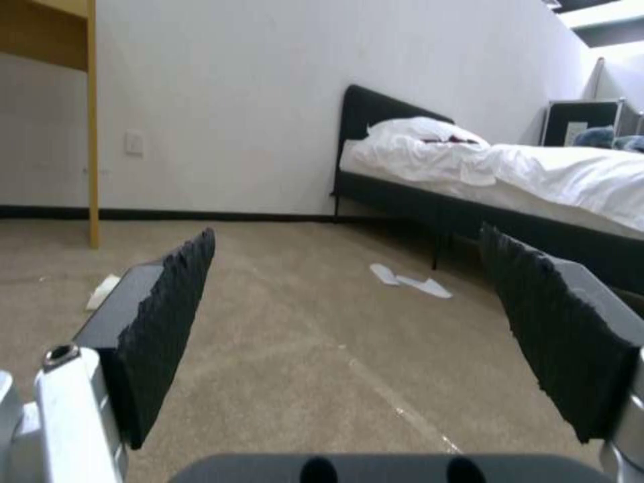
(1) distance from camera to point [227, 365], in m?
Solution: around 0.83 m
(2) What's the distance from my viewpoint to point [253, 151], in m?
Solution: around 2.24 m
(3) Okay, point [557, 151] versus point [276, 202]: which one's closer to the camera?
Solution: point [557, 151]
